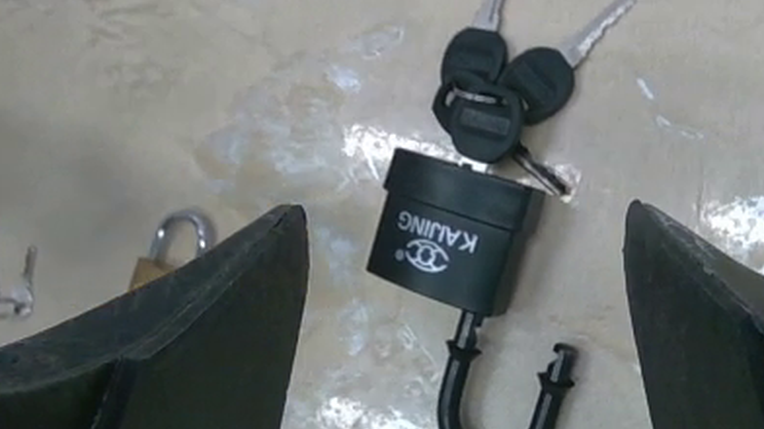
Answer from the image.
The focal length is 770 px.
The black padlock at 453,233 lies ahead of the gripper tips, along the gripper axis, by 0.061 m.
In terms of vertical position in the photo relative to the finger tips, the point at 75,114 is further up.
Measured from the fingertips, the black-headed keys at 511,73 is 0.147 m away.
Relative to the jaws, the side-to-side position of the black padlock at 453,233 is 0.004 m left.
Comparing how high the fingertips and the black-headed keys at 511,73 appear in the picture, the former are lower.
